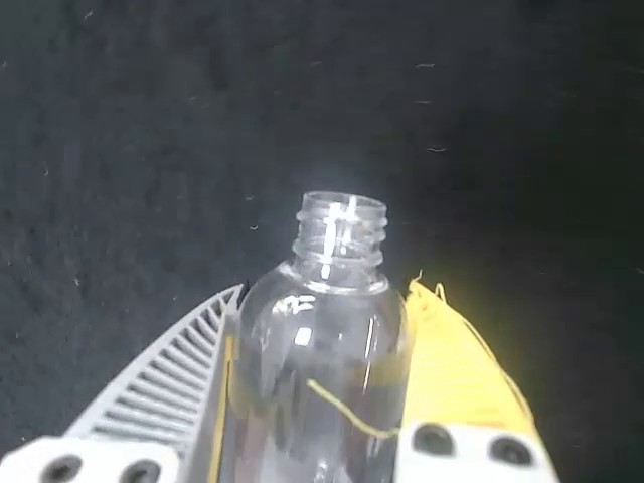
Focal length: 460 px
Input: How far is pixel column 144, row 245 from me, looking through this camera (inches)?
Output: 8.1 in.
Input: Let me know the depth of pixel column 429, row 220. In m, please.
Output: 0.186 m.
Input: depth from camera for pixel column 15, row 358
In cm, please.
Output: 22.3 cm.
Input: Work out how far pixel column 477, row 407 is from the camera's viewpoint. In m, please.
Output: 0.090 m.
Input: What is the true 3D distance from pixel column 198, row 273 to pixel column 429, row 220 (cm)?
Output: 10.2 cm.
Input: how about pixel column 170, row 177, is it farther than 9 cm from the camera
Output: Yes.
